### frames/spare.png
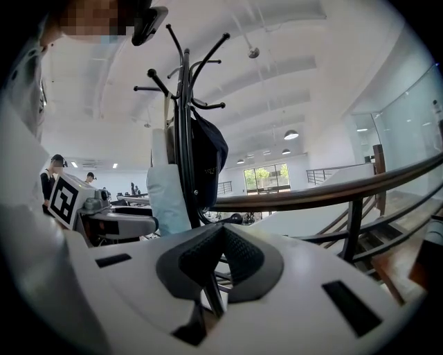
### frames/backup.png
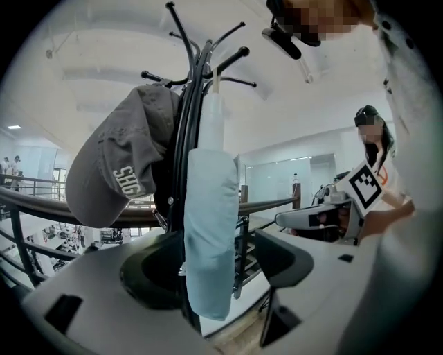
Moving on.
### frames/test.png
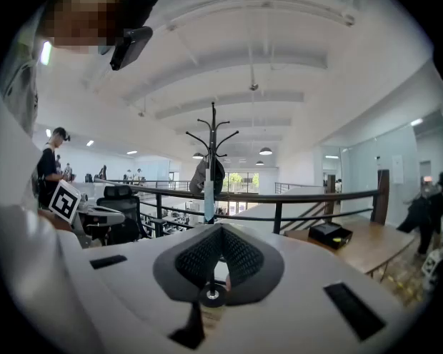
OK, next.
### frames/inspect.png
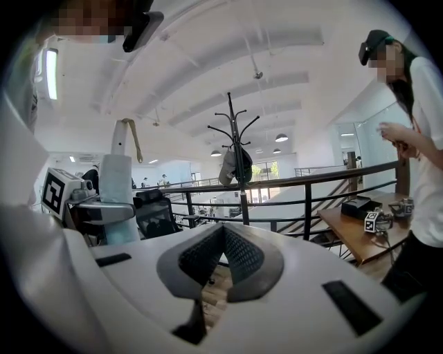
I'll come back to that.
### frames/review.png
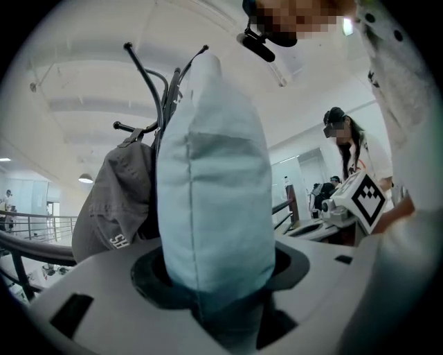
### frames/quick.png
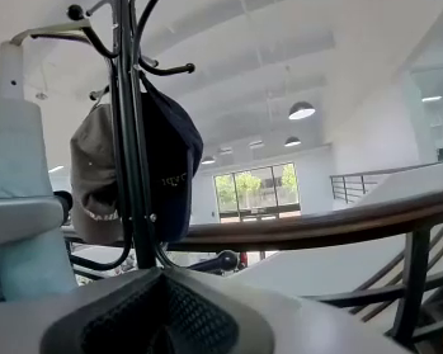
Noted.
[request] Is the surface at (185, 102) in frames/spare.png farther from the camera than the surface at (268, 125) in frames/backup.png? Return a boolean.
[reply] False
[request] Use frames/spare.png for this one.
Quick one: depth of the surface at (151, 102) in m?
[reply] 2.35 m.
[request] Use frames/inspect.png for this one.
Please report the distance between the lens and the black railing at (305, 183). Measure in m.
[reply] 0.85 m.
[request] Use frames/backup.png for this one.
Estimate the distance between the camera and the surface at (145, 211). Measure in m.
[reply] 0.34 m.
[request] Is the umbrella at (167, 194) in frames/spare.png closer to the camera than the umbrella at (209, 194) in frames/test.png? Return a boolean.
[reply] True
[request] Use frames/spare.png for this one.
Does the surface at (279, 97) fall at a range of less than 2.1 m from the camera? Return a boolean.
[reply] False
